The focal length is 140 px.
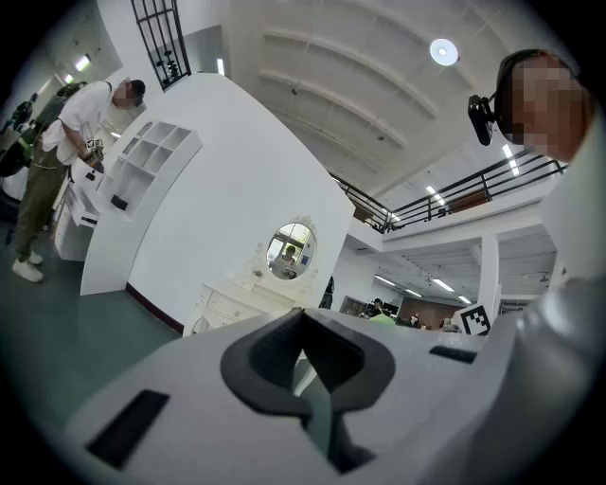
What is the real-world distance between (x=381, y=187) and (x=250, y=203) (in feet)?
16.867

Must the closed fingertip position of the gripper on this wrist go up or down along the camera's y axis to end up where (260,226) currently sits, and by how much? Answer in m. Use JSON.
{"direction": "up", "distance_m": 0.189}

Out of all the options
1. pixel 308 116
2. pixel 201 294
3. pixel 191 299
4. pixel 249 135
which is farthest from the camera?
pixel 308 116

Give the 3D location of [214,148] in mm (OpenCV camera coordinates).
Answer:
(-1047, -1093, 1349)

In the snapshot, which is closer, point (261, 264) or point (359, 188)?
point (261, 264)

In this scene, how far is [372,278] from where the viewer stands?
182.03 inches

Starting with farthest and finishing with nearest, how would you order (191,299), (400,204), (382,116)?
1. (400,204)
2. (382,116)
3. (191,299)

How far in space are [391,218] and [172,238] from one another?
15.246 ft

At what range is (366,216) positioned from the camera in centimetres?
373.8

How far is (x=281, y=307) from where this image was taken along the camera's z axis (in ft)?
3.862

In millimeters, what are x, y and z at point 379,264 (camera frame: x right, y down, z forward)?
(2712, 861, 4704)

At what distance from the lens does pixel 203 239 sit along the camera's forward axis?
120.4cm

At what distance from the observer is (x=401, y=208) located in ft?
11.729

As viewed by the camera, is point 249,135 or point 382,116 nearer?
point 249,135

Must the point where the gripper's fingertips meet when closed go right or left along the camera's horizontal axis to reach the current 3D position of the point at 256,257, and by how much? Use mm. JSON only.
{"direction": "left", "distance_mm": 437}

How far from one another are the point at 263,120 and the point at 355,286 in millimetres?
4802

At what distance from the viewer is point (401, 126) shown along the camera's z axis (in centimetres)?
347.9

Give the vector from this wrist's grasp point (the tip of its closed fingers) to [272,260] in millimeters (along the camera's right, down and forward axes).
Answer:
(-300, 129, 1205)

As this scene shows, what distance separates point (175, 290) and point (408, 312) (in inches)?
328.14

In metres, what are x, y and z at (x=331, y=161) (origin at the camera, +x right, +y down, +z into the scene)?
(1.186, -3.287, 5.404)

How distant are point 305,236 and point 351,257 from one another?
3.469 metres

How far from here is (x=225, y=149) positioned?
1.380 metres

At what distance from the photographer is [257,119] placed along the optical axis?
1.534 metres

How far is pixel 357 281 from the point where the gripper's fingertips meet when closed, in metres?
4.871

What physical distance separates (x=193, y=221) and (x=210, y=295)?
0.843 metres

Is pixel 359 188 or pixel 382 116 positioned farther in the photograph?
pixel 359 188

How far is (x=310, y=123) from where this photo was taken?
4410mm
